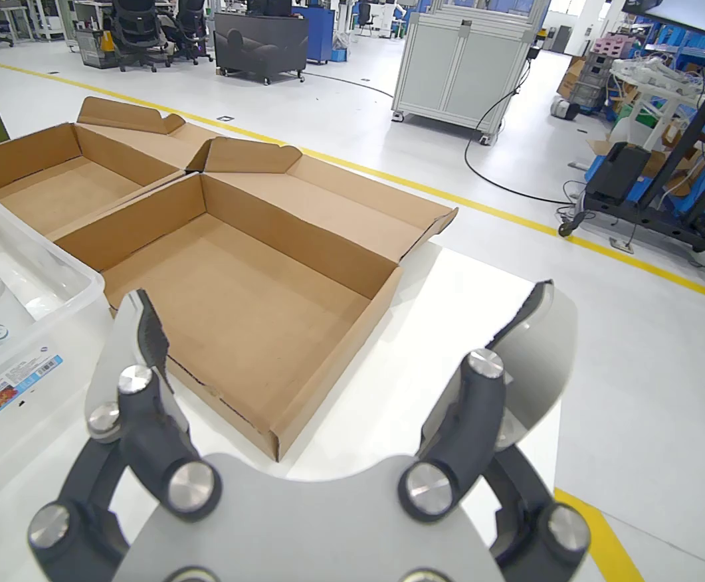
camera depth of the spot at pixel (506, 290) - 18.0 inches.
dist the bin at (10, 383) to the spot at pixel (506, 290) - 21.2 inches.
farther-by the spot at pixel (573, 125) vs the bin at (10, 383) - 128.6 inches.
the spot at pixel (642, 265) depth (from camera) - 66.9 inches.
